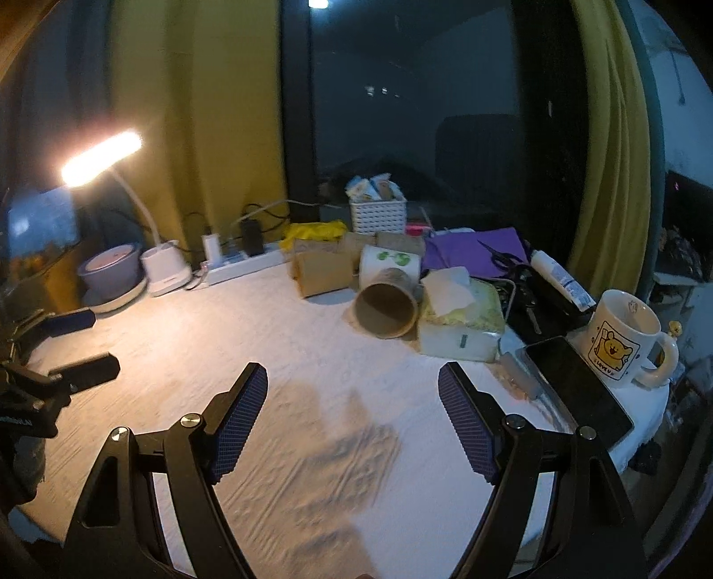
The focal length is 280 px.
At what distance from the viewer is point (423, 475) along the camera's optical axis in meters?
0.175

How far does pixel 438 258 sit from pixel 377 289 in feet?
0.591

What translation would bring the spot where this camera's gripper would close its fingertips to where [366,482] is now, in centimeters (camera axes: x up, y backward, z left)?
(-11.1, -4.5, -0.9)

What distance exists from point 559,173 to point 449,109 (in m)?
0.441

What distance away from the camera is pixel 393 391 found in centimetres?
25.5

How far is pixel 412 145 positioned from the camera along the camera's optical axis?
0.613m

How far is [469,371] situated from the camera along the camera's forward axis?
0.265 meters

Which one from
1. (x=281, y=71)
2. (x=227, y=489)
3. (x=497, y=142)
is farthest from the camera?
(x=497, y=142)

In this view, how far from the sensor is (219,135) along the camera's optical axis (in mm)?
410

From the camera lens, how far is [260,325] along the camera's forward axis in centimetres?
36.2

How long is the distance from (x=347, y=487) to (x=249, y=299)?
0.332 metres

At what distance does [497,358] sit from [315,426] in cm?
20.4

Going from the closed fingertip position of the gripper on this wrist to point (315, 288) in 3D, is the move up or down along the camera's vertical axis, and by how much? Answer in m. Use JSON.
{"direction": "up", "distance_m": 0.041}

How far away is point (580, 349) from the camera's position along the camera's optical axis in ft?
0.810

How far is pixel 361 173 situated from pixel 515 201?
2.062ft

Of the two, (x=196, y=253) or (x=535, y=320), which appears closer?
(x=535, y=320)

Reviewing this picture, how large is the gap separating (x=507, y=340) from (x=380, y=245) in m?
0.241

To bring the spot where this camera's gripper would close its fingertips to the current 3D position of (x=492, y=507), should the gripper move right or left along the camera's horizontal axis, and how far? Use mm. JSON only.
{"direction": "right", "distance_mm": 31}

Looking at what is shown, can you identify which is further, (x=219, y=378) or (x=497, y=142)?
(x=497, y=142)

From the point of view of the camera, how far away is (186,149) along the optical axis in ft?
1.353

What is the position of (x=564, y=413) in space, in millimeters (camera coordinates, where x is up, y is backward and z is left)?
(-117, -185, -203)

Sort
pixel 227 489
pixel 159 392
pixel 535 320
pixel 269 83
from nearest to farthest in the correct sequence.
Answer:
1. pixel 227 489
2. pixel 159 392
3. pixel 535 320
4. pixel 269 83

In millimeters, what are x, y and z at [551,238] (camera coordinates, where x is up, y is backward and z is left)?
(193, -780, -706)

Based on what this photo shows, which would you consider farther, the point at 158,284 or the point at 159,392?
the point at 158,284

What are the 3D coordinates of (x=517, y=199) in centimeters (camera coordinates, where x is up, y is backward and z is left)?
(34.3, -84.2, -60.8)

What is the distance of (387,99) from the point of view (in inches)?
20.99

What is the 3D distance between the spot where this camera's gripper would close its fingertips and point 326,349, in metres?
0.194
